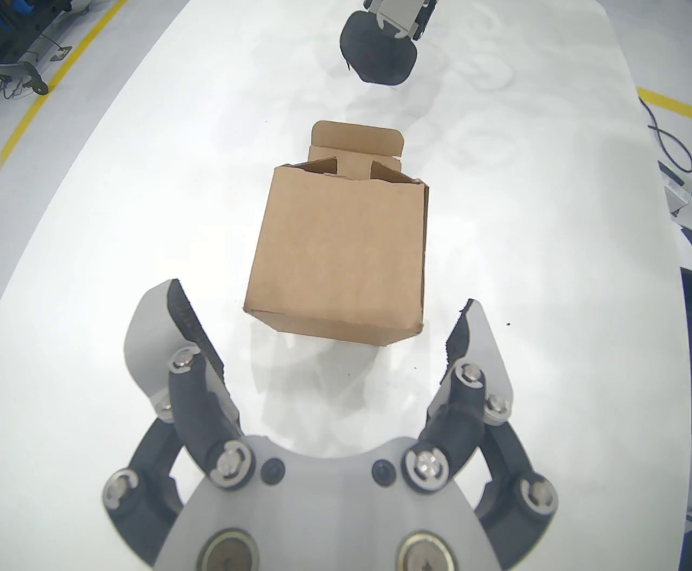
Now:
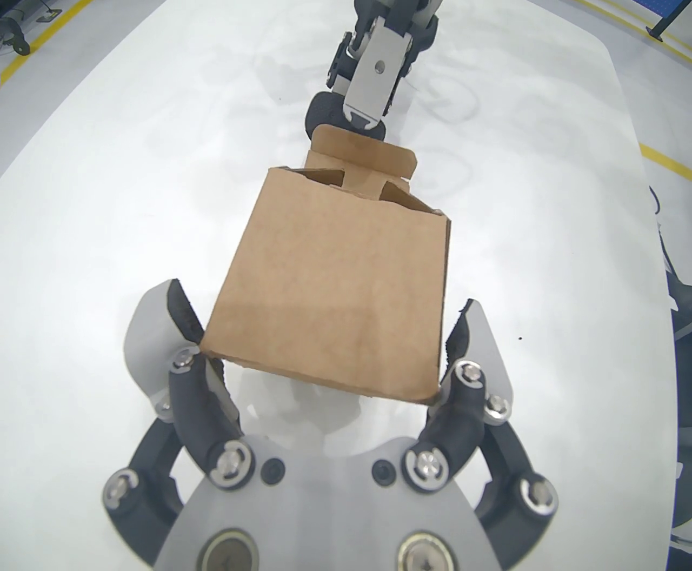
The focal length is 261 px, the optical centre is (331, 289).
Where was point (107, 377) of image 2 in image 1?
hidden
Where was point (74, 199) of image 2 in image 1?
[107, 234]
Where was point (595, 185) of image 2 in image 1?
[601, 156]
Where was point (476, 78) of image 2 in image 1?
[465, 62]
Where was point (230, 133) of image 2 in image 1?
[230, 158]
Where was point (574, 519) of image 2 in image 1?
[580, 499]
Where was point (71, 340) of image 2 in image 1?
[115, 352]
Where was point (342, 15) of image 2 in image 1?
[326, 23]
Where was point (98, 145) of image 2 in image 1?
[121, 184]
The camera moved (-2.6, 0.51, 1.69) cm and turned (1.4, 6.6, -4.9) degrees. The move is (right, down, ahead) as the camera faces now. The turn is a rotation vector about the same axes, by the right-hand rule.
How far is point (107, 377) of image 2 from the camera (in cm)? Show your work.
Match in image 1: hidden, so can't triangulate
Depth by eye ≈ 14.6 cm
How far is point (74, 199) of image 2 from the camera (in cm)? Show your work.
Match in image 1: (107, 234)
Lens distortion: too large to triangulate
Depth by eye ≈ 17.8 cm
